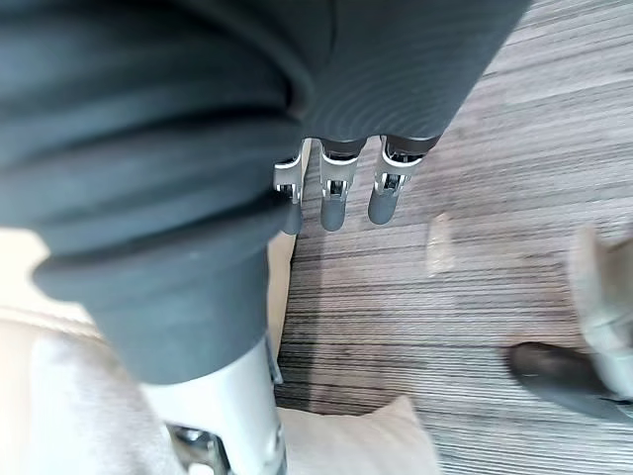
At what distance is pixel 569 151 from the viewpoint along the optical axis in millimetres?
457

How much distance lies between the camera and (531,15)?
59.0 centimetres

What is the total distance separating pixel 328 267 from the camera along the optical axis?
0.553m

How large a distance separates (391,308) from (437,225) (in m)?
0.161

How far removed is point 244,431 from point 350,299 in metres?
0.450

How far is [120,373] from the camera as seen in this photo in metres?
0.225

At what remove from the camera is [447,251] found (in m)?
0.475

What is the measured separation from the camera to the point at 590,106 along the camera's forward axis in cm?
46.8

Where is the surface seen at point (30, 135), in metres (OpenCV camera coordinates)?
(-0.037, -0.016, 0.039)

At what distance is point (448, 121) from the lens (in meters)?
0.091

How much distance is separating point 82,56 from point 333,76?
0.148 ft

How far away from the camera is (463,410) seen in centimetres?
38.7

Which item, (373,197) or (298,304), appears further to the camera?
(298,304)

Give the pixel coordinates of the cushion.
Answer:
(356, 441)

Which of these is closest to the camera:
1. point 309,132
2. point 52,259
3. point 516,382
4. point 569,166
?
point 52,259

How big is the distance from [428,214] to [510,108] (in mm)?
243

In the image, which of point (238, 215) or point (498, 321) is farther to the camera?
point (498, 321)

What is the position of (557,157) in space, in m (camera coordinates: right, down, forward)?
(0.385, -0.145, 0.462)
